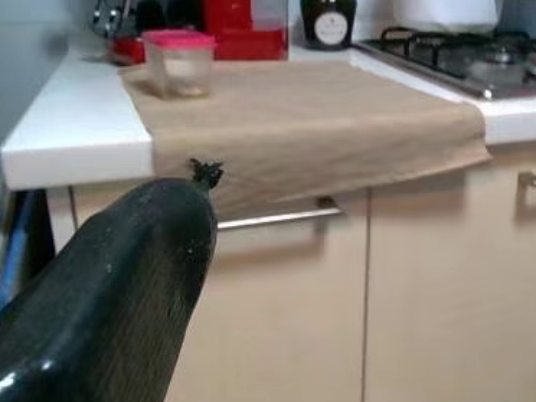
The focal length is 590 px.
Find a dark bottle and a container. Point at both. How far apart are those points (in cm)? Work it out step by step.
Dark bottle: pixel (329, 3), depth ≈ 100.1 cm
Container: pixel (179, 54), depth ≈ 63.3 cm
Offset in the image plane ≈ 20.9 cm
Depth offset = 100.1 − 63.3 = 36.8 cm
Total distance = √(offset in the image plane² + depth offset²) = √(20.9² + 36.8²) = 42.3 cm
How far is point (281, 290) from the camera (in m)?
0.63
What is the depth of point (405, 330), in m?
0.72
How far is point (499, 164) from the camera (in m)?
0.69
